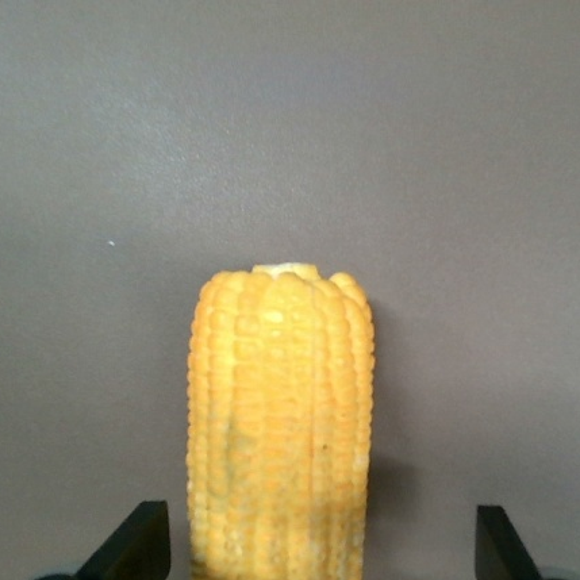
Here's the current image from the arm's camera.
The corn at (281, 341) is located 2.6 inches from the end effector's fingertips.
